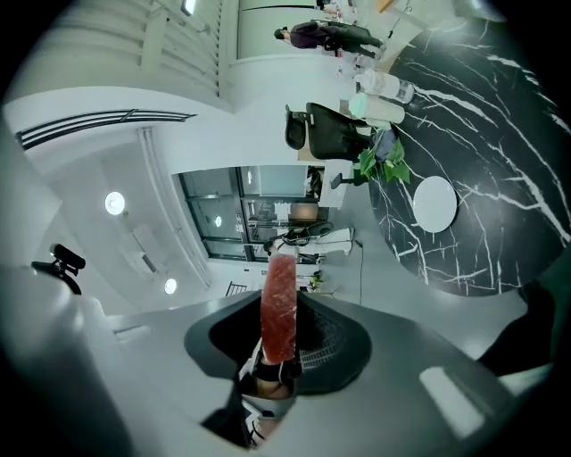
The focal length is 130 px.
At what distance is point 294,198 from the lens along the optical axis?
3669 millimetres

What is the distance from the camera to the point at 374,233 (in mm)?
1639

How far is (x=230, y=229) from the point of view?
14.940 ft

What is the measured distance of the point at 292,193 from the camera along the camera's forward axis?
362.1 centimetres

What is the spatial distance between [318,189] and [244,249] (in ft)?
11.418

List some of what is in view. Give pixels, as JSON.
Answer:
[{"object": "meat", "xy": [278, 299]}, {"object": "plate", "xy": [436, 204]}]

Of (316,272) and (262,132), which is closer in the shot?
(262,132)

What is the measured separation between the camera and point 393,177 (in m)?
0.444

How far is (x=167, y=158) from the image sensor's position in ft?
9.297

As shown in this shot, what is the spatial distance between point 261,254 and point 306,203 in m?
2.688

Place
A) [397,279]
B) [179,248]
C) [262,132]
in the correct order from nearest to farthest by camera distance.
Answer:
1. [397,279]
2. [262,132]
3. [179,248]

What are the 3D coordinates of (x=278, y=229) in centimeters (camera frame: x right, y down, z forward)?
(-12.4, 13.8, 432.2)

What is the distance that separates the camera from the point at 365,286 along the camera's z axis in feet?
5.712

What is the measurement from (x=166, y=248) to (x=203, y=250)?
4.800 ft

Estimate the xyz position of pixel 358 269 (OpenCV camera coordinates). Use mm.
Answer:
(1263, 729, 2025)

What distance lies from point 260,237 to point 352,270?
314.5 cm

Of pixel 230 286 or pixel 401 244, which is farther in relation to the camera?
pixel 230 286

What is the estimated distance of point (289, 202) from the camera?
3749 mm
